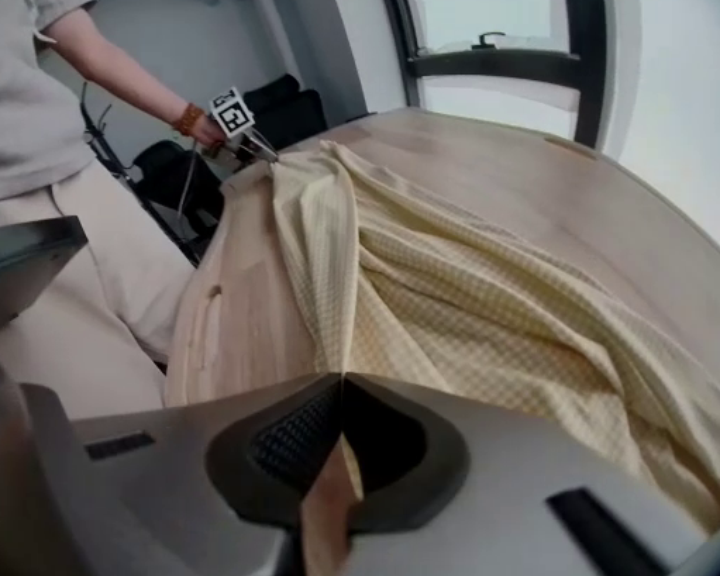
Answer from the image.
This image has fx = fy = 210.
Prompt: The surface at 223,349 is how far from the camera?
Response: 174 millimeters

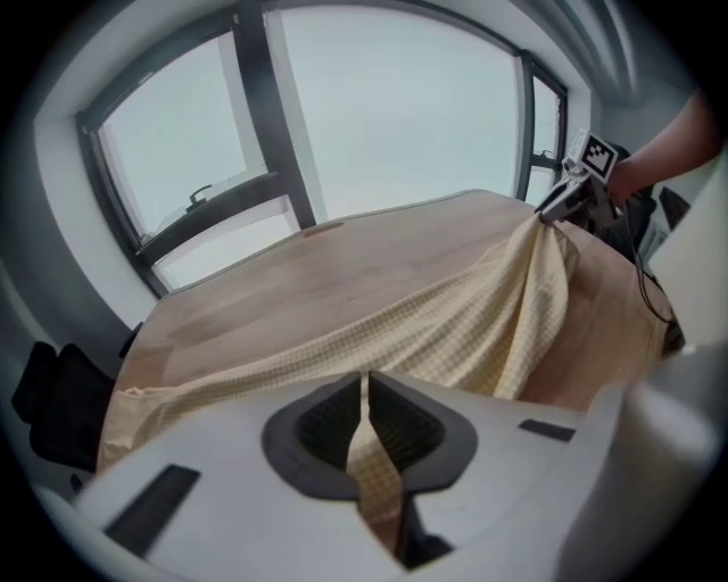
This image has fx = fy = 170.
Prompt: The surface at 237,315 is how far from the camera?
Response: 263 millimeters

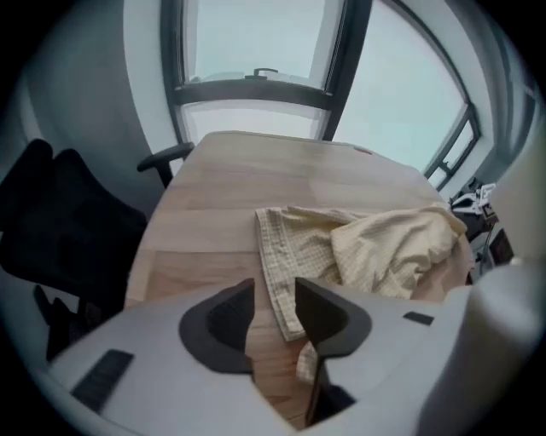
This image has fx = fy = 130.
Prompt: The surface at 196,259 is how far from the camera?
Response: 159 millimeters

